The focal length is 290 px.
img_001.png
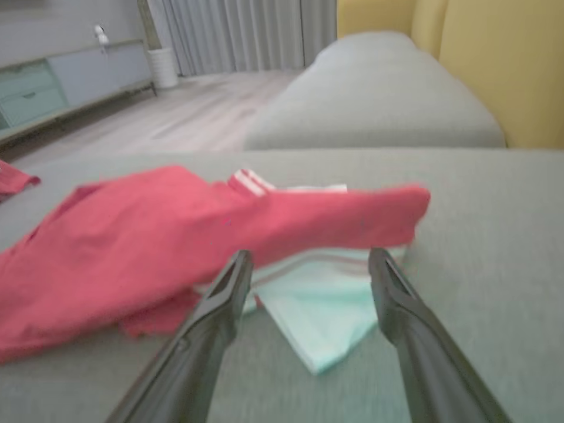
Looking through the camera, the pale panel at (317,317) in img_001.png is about 169 mm away.
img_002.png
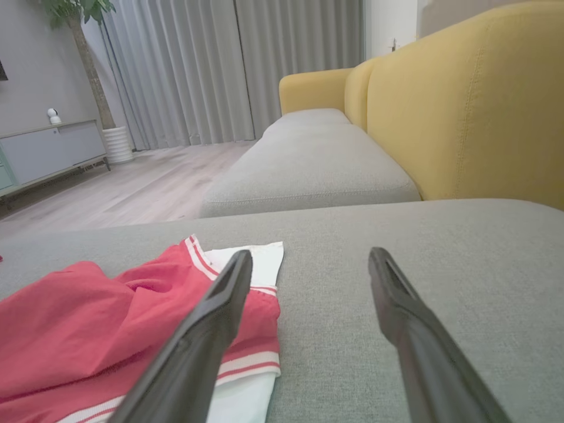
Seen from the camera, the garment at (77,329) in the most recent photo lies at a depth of 225 mm.
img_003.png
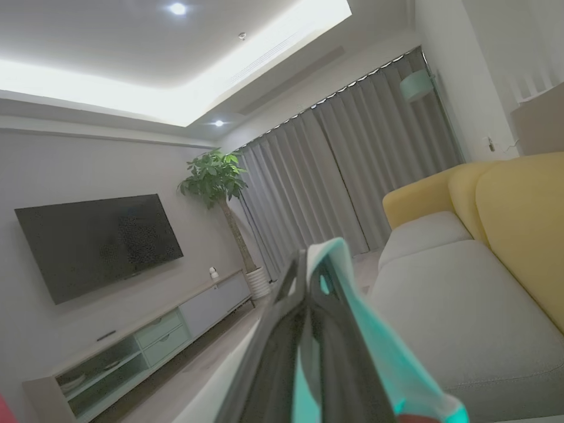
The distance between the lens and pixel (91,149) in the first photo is 1868 mm.
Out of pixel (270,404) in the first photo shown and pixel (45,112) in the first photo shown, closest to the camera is pixel (270,404) in the first photo shown.
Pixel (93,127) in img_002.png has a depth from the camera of 2908 mm.
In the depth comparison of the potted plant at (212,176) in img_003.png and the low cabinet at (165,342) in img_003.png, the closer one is the low cabinet.
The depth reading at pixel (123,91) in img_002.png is 3865 mm.
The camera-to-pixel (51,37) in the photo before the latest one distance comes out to 2961 mm.
